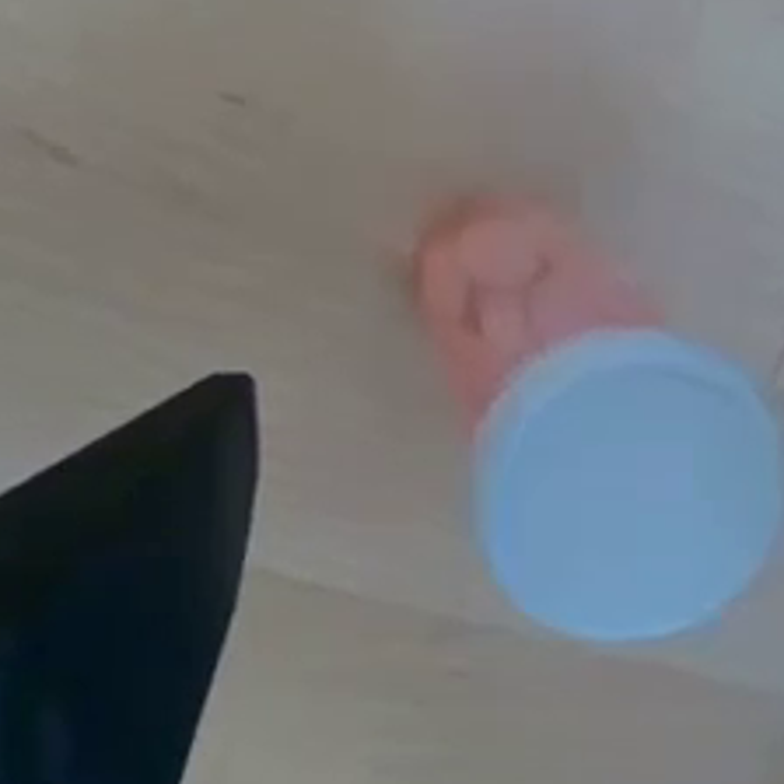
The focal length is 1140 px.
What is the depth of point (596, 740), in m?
0.17
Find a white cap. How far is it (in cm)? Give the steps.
Location: (628, 432)
Endpoints: (631, 330), (631, 638)
Apparent size = 638 - 330 = 308 px
Real size ≈ 2.6 cm
Depth = focal length * real size / apparent size = 1140 * 2.6 / 308 = 9.6 cm
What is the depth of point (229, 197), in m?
0.14
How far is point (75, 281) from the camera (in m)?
0.14
